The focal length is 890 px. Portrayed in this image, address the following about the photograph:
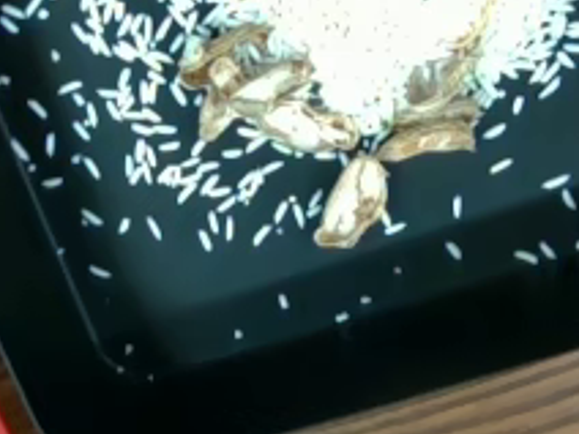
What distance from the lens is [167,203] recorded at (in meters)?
0.25

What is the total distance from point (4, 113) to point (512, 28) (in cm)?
13.6

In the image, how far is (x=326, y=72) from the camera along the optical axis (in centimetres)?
23.6

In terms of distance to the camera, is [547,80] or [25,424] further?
[25,424]

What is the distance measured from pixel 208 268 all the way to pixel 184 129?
0.132 feet

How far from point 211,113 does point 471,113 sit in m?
0.07

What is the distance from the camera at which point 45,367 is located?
0.24 m

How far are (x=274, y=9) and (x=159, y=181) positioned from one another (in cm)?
5.6

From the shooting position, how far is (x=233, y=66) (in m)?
0.23

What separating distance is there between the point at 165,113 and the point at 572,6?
107 millimetres

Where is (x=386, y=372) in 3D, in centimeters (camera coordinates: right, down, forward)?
(2.5, 4.2, 23.7)

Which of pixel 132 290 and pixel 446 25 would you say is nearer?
pixel 446 25

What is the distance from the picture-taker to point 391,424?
0.27 meters

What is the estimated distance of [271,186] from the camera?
24.7cm

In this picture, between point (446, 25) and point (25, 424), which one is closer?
point (446, 25)

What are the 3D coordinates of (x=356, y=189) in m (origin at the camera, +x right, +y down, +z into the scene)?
(0.017, -0.007, 0.243)

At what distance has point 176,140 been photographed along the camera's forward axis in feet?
0.80

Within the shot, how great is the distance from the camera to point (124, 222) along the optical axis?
250 mm

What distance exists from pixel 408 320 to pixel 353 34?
0.264 ft

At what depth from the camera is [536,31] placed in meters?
0.23

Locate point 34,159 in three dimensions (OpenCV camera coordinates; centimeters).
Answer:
(-7.2, -1.6, 24.6)
